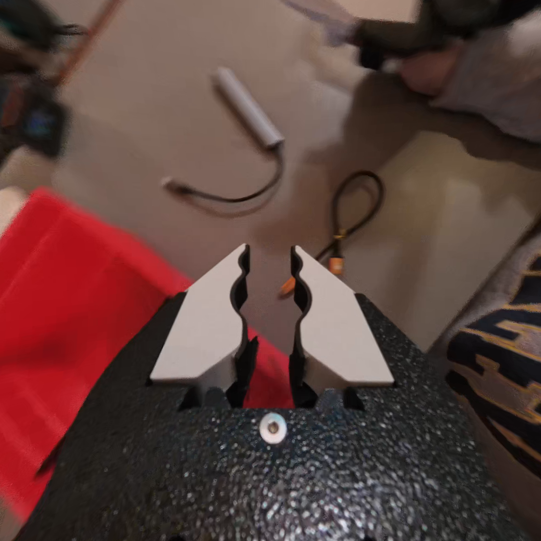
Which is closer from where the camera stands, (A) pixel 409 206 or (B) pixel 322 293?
(B) pixel 322 293

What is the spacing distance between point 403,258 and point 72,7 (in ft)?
1.865

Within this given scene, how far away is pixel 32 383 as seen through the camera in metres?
0.247

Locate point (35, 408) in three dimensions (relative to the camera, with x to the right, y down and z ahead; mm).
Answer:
(-239, 141, 231)

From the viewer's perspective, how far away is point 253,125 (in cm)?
27.3

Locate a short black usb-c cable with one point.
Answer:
[360,199]

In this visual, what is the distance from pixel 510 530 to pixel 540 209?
320 mm

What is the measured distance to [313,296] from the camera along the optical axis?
9.3 cm

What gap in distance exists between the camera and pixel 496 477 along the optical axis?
7.15 inches

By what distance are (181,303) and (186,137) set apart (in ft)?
0.927

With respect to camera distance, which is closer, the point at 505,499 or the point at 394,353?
the point at 394,353

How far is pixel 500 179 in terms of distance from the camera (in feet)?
0.782

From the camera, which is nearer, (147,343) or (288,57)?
(147,343)

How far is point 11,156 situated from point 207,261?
336 mm

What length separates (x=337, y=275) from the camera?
0.837ft

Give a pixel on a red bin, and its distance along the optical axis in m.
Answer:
(73, 278), 0.263 m

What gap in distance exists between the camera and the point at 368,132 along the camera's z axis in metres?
0.261

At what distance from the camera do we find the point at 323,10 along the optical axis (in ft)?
0.540

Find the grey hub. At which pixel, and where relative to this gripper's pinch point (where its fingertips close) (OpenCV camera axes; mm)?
(248,108), offset (-26, -180, 122)

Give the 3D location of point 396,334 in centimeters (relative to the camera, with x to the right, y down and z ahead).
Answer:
(4.3, 2.2, 7.7)
